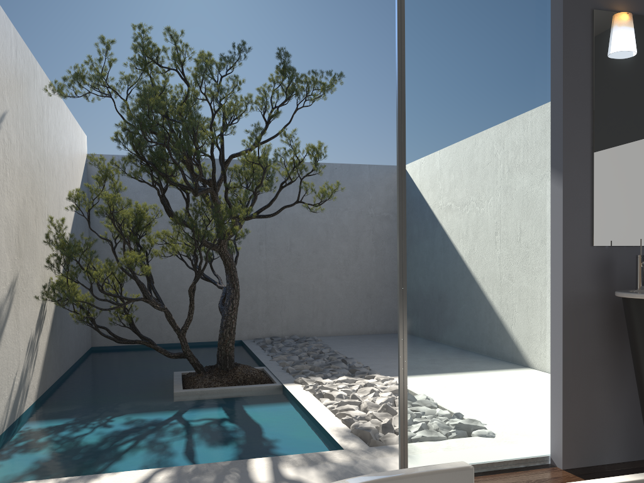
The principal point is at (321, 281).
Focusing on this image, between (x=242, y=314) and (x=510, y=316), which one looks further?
(x=242, y=314)

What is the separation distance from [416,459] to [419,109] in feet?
5.98

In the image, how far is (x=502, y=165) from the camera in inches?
118

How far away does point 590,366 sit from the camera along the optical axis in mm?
3047

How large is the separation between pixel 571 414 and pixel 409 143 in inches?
67.0

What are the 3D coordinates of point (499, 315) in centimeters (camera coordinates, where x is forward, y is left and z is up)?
(302, -97, -18)

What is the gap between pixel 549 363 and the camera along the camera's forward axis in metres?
3.11

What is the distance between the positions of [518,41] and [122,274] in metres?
3.98

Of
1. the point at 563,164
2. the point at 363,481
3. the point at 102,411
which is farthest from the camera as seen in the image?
the point at 102,411

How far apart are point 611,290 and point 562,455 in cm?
94

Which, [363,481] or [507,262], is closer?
[363,481]

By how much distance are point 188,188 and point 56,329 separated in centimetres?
225

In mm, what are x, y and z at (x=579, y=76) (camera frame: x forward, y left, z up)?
(2983, -1381, 1102)

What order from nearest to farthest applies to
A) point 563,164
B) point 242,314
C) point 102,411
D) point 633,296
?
point 633,296 < point 563,164 < point 102,411 < point 242,314

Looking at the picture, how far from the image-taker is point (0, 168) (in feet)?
12.7

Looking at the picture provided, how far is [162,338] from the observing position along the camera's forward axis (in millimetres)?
8223

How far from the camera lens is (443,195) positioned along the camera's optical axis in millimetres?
2921

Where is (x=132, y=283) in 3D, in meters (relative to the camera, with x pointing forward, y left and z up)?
(8.10, 2.76, -0.03)

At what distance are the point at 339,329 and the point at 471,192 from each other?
20.1 feet

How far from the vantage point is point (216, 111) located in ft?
15.5

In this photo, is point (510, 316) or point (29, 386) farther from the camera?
point (29, 386)

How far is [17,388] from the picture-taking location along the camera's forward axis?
166 inches

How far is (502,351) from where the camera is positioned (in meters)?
3.03
